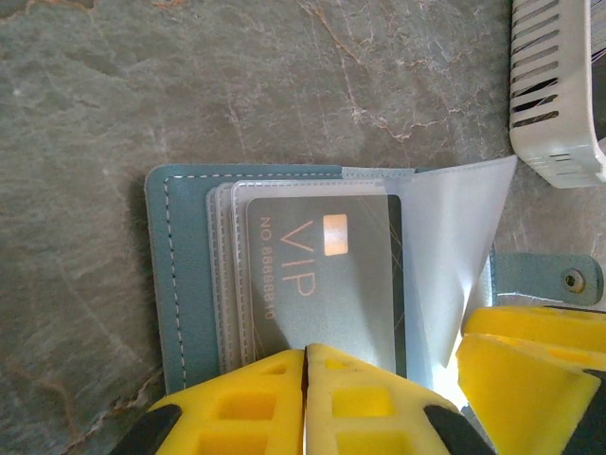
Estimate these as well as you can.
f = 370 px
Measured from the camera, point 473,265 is 15.0 cm away.
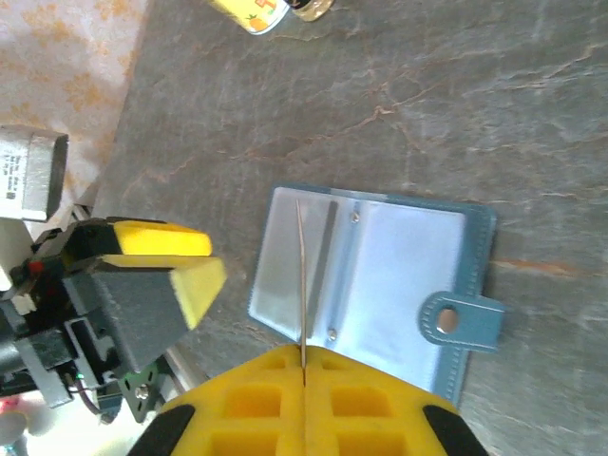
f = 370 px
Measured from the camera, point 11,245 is 19.1 cm away.
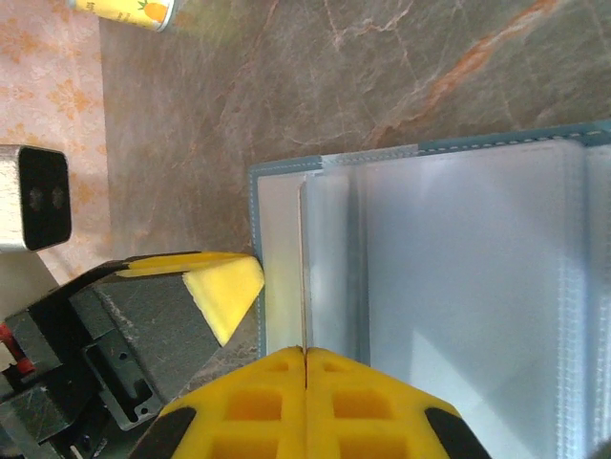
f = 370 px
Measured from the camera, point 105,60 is 48.6 cm away.
